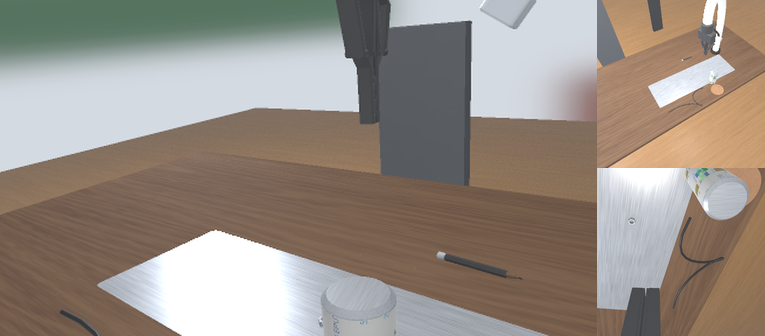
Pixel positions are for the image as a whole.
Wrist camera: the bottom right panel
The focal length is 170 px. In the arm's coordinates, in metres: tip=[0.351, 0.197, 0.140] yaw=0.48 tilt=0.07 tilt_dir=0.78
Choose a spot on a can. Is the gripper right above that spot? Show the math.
Can: at (716, 189)
Spot straight below the gripper: (649, 183)
Offset right in the image ~ 0.075 m
Offset up in the image ~ 0.035 m (as if seen from straight overhead; perspective puts the point's pixel below the landing spot)
Image right, in the arm's axes = (cos(yaw), sin(yaw)) = (cos(0.48), sin(0.48)) = (0.887, 0.462)
Image up, in the arm's axes = (-sin(yaw), cos(yaw)) = (-0.462, 0.887)
Move = offset right * image right + offset up * image up = 0.075 * (0.887, 0.462) + 0.035 * (-0.462, 0.887) = (0.050, 0.066) m
Target = tip + move = (0.351, 0.197) + (0.050, 0.066) = (0.401, 0.263) m
Length of the move = sqrt(0.050**2 + 0.066**2) = 0.083 m
Lined up (within 0.02 m)? 0.083 >= 0.02, so no
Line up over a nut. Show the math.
Nut: at (630, 222)
Spot straight below the gripper: (649, 183)
Offset right in the image ~ -0.041 m
Offset up in the image ~ -0.083 m
Image right, in the arm's axes = (cos(yaw), sin(yaw)) = (cos(0.48), sin(0.48)) = (0.887, 0.462)
Image up, in the arm's axes = (-sin(yaw), cos(yaw)) = (-0.462, 0.887)
Move = offset right * image right + offset up * image up = -0.041 * (0.887, 0.462) + (-0.083) * (-0.462, 0.887) = (0.002, -0.093) m
Target = tip + move = (0.351, 0.197) + (0.002, -0.093) = (0.353, 0.104) m
Length of the move = sqrt(0.002**2 + (-0.093)**2) = 0.093 m
Lined up already (within 0.02 m)? 0.093 >= 0.02, so no
